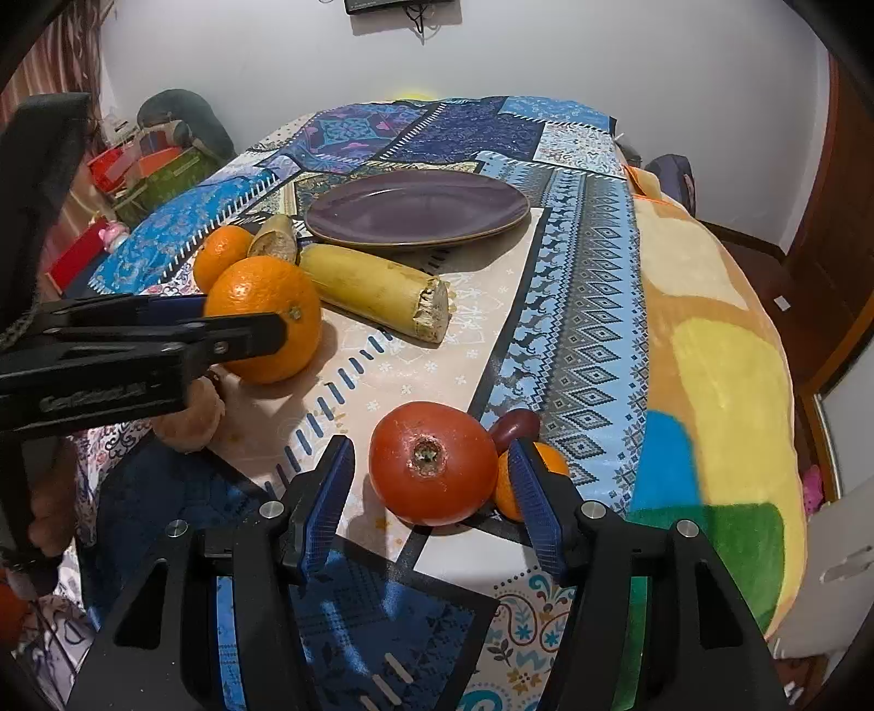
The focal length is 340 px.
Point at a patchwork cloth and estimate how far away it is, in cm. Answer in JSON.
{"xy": [550, 327], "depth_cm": 18.7}
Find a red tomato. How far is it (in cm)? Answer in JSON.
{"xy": [432, 455], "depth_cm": 10.6}
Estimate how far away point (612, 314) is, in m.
0.186
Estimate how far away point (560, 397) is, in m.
0.159
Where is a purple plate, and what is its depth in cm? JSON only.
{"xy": [399, 208], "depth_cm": 28.5}
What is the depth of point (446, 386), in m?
0.169
